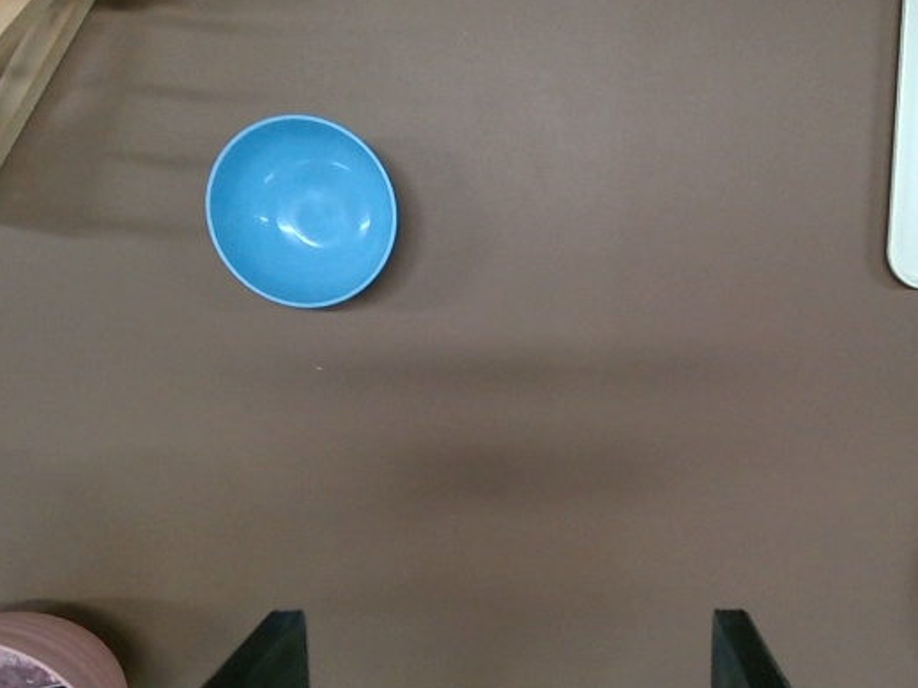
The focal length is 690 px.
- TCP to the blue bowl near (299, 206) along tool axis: 37.9 cm.
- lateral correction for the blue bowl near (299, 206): Left 18.9 cm.
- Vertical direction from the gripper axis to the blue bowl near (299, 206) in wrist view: Up.
